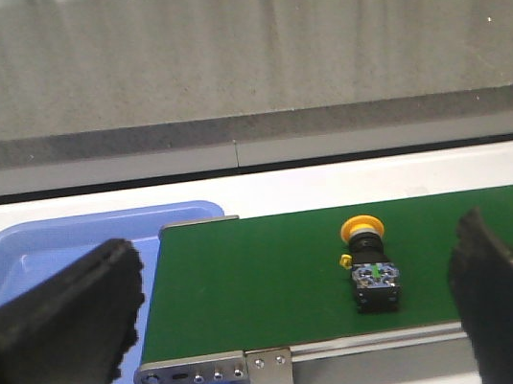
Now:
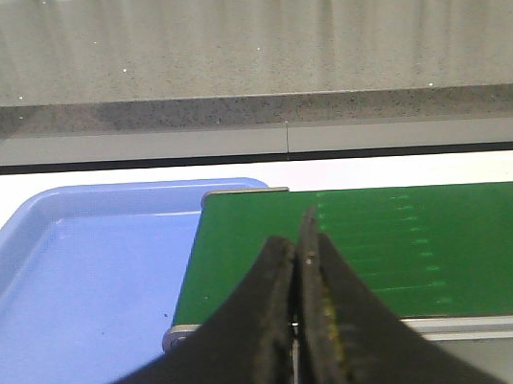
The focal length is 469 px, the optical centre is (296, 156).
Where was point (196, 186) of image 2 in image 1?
[151, 213]
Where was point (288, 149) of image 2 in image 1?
[238, 164]
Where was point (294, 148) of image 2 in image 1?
[244, 163]
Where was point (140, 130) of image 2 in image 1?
[93, 158]
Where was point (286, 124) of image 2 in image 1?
[234, 142]
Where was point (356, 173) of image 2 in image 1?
[302, 183]
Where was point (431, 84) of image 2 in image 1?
[364, 97]
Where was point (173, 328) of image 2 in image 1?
[142, 367]
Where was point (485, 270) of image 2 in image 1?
[406, 284]
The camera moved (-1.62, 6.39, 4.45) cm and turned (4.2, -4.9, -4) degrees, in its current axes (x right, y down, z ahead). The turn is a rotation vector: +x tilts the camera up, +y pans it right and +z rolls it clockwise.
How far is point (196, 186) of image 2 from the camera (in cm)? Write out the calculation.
Same point in image 1: (151, 213)
Lens distortion: small
Corrected for the turn = (151, 213) rotated by (-4.2, 4.9, 4) degrees = (188, 238)
Parallax in y = 238 - 186 = 52 px
Pixels from centre = 238 - 156 = 82 px
Depth = (focal length * move down - pixels from centre * move ahead) / parallax = (469 * 6.39 - 82 * 4.45) / 52 = (2996.91 - 364.9) / 52 = 2632.01 / 52 = 50.6 cm
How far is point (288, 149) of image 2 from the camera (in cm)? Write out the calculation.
Same point in image 1: (238, 164)
Lens distortion: small
Corrected for the turn = (238, 164) rotated by (-4.2, 4.9, 4) degrees = (277, 196)
Parallax in y = 196 - 149 = 47 px
Pixels from centre = 196 - 156 = 40 px
Depth = (focal length * move down - pixels from centre * move ahead) / parallax = (469 * 6.39 - 40 * 4.45) / 47 = (2996.91 - 178) / 47 = 2818.91 / 47 = 60.0 cm
